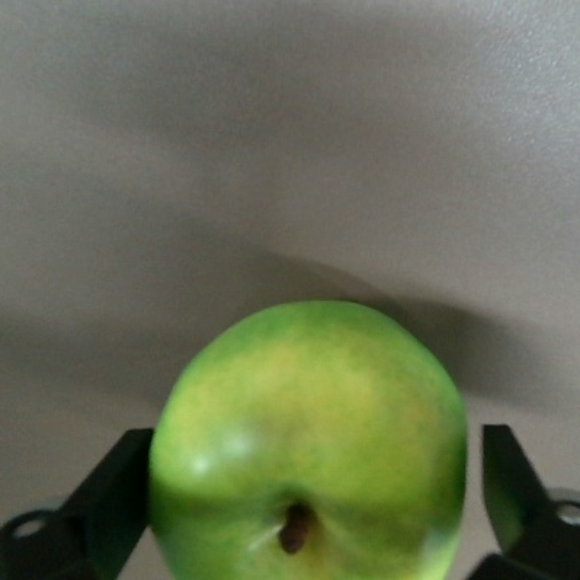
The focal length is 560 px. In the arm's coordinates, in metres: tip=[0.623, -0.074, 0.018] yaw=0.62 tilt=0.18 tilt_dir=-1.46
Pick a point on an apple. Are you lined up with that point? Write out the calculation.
Apple: at (311, 441)
Where the gripper would land: (321, 438)
Gap right in the picture ≈ 0.004 m
Gap up in the picture ≈ 0.027 m
Picture right, in the arm's axes = (cos(yaw), sin(yaw)) = (cos(0.62), sin(0.62)) = (0.814, 0.581)
Picture up, in the arm's axes = (-sin(yaw), cos(yaw)) = (-0.581, 0.814)
Move = gap right × picture right + gap up × picture up = 0.004 × (0.814, 0.581) + 0.027 × (-0.581, 0.814) = (-0.012, 0.024) m
Goal = tip + move = (0.623, -0.074) + (-0.012, 0.024) = (0.611, -0.050) m
Length of the move = √((-0.012)² + 0.024²) = 0.027 m
Lined up (within 0.02 m)? 0.027 ≥ 0.02, so no
